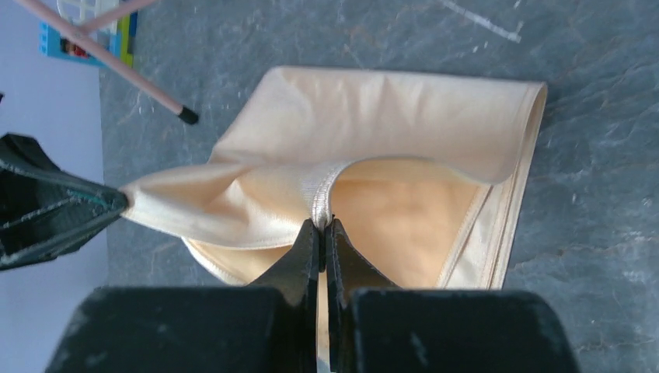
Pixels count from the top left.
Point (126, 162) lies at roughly 62 centimeters from the camera.
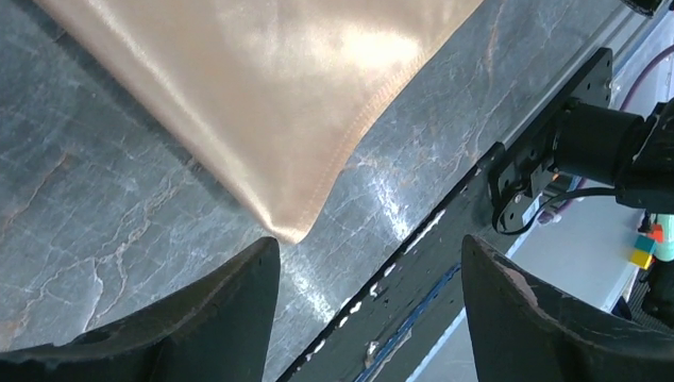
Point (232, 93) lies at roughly 19 centimeters from the camera.
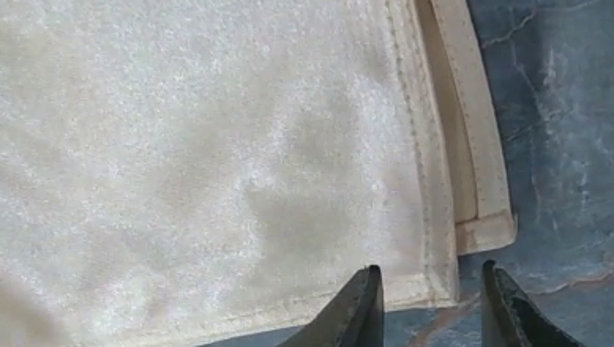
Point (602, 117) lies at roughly 15 centimeters from the camera.
